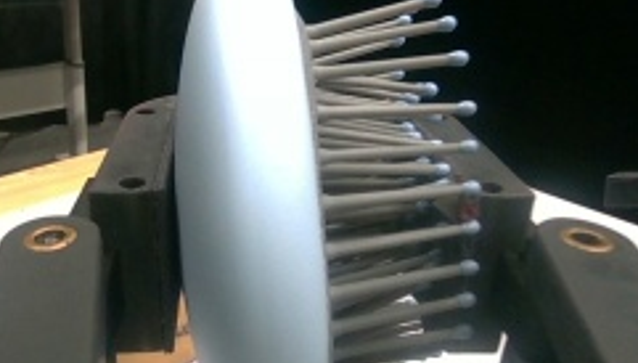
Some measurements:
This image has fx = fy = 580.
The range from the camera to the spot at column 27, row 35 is 167.1 centimetres.
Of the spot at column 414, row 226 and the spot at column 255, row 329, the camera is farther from the spot at column 414, row 226.
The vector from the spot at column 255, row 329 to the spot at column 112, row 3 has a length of 232.3 centimetres.
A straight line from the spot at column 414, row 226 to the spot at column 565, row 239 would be 2.2 centimetres long.
